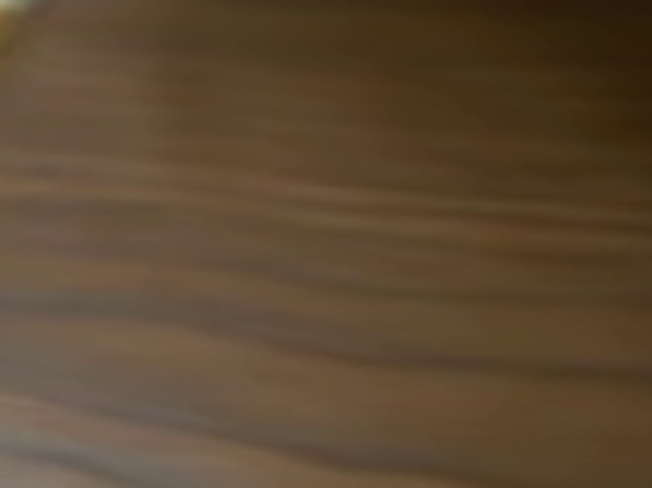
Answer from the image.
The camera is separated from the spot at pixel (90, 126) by 25.6 cm.
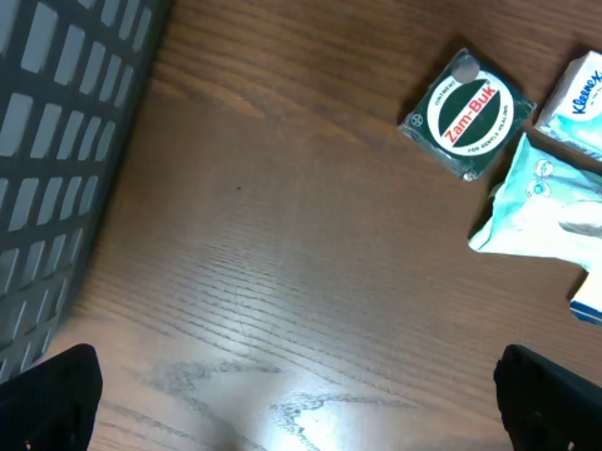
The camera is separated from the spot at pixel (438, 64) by 29.1 cm.
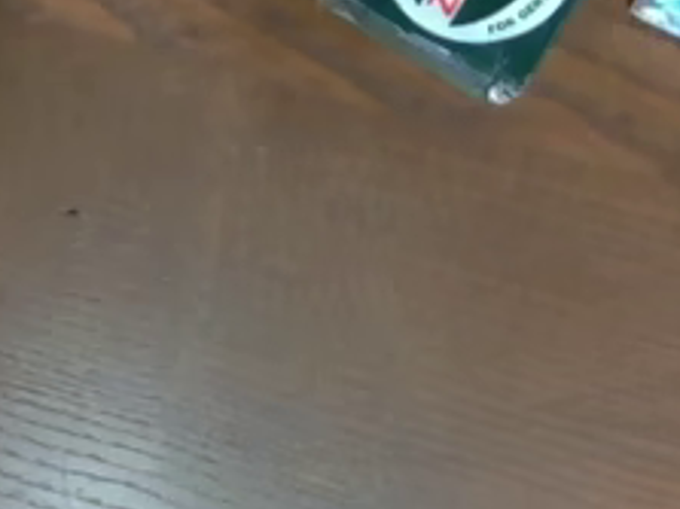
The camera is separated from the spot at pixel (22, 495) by 29.8 cm.
